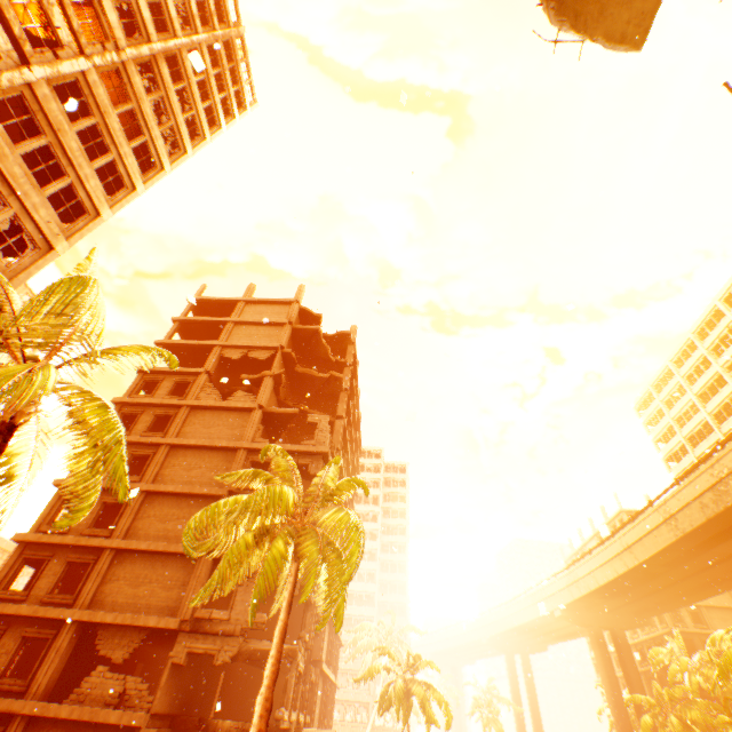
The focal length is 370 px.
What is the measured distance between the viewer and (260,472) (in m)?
14.6

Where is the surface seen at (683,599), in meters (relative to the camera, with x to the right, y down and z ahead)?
(34.99, 25.78, 40.34)

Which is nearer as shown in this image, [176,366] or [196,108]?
[176,366]

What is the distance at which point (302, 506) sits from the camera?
1332 centimetres

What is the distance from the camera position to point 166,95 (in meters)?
20.1

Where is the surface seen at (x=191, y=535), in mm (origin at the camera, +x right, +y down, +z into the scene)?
(-5547, 5402, 11641)

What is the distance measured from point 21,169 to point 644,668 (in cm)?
7995

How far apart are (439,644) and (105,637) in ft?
261

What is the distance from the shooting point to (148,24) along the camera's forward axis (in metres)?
18.3

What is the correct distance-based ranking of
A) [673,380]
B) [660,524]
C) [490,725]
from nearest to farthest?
[660,524] < [490,725] < [673,380]

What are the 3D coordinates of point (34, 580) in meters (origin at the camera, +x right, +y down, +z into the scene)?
(-16.27, 10.54, 17.98)

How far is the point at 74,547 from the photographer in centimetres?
1914

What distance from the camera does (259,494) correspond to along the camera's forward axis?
10391 millimetres

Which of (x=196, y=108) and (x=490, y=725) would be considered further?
(x=490, y=725)

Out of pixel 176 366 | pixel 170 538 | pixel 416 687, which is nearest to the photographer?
pixel 176 366

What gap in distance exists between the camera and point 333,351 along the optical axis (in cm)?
3778

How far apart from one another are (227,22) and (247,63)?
3841 millimetres

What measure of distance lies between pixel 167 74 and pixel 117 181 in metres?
7.19

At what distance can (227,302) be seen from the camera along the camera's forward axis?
1351 inches

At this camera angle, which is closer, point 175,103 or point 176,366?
point 176,366

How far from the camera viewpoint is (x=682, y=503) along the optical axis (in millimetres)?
28609

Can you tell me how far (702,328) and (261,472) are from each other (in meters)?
57.5

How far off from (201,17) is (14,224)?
846 inches
